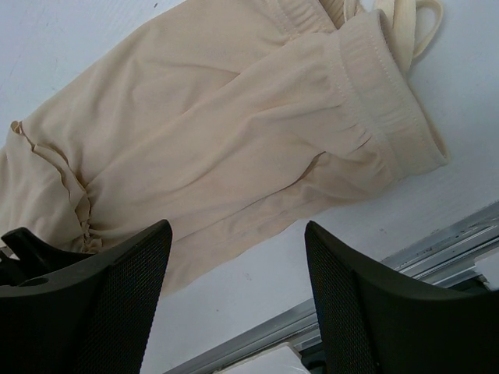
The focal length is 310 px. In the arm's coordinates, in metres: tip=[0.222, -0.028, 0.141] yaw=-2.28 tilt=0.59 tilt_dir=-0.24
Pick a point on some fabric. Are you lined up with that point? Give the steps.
Fabric: at (238, 118)
Spot straight below the gripper: (284, 163)
Offset right in the picture ≈ -0.044 m
Offset up in the picture ≈ 0.034 m
Picture right, in the arm's axes = (cos(yaw), sin(yaw)) = (cos(-2.28), sin(-2.28)) = (-0.651, -0.759)
Picture up, in the arm's axes = (-sin(yaw), cos(yaw)) = (0.759, -0.651)
Move = offset right × picture right + offset up × picture up = -0.044 × (-0.651, -0.759) + 0.034 × (0.759, -0.651) = (0.054, 0.011) m
Target = tip + move = (0.222, -0.028) + (0.054, 0.011) = (0.276, -0.017) m
Length of the move = √(0.054² + 0.011²) = 0.055 m
Lined up (within 0.02 m)? 0.055 ≥ 0.02, so no
